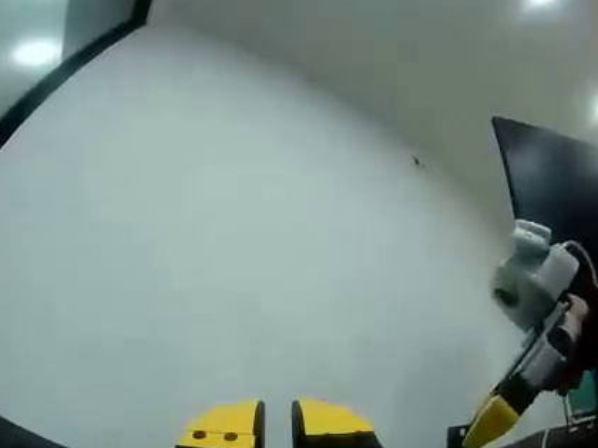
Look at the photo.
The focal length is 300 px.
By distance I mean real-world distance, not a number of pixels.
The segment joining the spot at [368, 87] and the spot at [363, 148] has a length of 15 in.
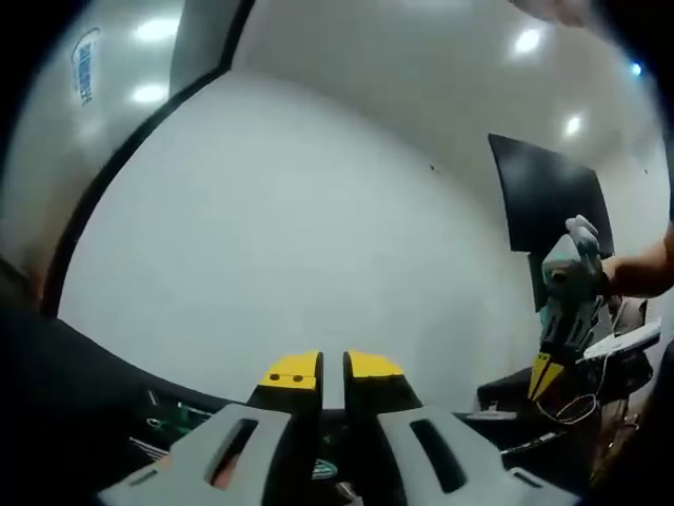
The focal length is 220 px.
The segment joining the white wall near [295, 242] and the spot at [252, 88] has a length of 41 in.
